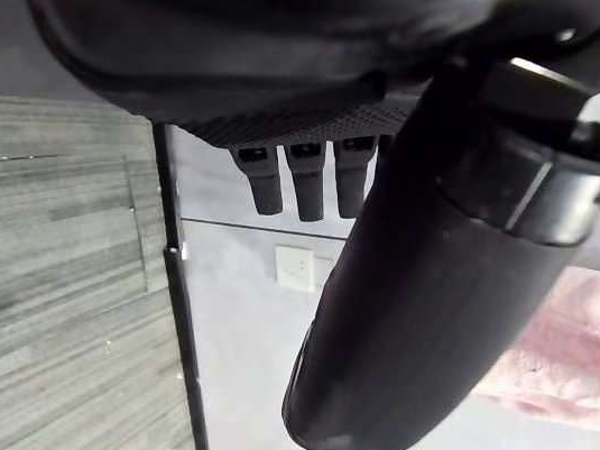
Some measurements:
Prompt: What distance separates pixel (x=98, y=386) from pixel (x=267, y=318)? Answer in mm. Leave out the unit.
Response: 416

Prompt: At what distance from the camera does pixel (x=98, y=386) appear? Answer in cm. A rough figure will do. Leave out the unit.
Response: 81

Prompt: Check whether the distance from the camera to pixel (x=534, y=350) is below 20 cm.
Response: No

